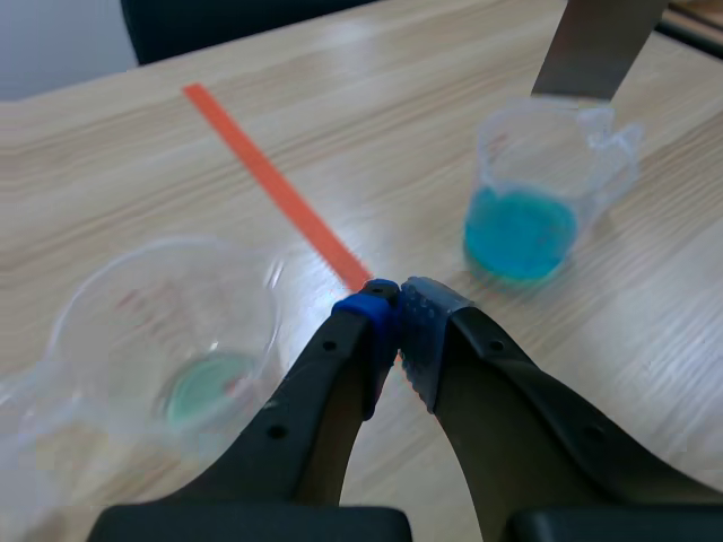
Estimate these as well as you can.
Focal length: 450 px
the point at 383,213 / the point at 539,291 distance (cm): 12.9
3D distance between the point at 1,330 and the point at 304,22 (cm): 46.9
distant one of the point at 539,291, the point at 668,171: point at 668,171
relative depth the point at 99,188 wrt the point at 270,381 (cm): 10.3
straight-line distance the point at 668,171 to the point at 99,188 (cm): 48.5
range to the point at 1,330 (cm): 27.5
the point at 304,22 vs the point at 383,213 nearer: point at 383,213
